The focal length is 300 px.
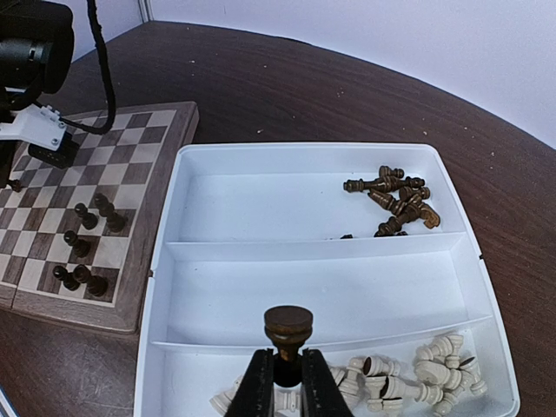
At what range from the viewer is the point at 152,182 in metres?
0.27

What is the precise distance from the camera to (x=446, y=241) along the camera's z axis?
0.24 meters

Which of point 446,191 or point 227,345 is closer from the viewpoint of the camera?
point 227,345

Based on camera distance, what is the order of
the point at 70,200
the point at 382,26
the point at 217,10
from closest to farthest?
1. the point at 70,200
2. the point at 382,26
3. the point at 217,10

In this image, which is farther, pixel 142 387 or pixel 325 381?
pixel 142 387

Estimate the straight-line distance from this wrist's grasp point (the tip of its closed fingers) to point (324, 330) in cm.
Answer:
13.2

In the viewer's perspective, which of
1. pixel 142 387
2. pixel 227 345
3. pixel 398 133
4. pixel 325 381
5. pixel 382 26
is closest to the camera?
pixel 325 381

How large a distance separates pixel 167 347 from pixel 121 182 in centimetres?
17.5

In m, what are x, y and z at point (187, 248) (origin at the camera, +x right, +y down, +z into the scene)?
(-0.076, 0.034, 0.226)

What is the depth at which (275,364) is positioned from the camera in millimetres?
87

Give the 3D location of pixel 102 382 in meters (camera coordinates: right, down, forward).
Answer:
(-0.146, 0.143, 0.179)

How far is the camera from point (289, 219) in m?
0.27

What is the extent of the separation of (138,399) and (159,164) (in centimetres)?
22.2

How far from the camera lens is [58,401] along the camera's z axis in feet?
0.53

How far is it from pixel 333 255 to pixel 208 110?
264mm

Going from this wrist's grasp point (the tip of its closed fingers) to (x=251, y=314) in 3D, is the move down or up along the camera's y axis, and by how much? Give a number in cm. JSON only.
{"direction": "down", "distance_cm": 3.0}

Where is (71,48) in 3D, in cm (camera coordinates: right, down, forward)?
(-17.4, -13.0, 17.6)

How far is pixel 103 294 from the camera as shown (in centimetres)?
20.1

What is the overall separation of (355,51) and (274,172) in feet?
1.24

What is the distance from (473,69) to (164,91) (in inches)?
20.99

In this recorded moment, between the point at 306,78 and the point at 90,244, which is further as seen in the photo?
the point at 306,78

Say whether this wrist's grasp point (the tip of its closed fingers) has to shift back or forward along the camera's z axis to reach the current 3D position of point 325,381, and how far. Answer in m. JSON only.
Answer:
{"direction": "back", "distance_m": 0.022}

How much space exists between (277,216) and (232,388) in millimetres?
156

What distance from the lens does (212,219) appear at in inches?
10.73

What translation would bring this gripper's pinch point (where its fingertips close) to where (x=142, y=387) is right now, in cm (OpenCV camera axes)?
(-9.1, 6.1, 5.6)

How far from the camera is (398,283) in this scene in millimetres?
236

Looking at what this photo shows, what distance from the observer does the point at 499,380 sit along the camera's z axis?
0.510 feet
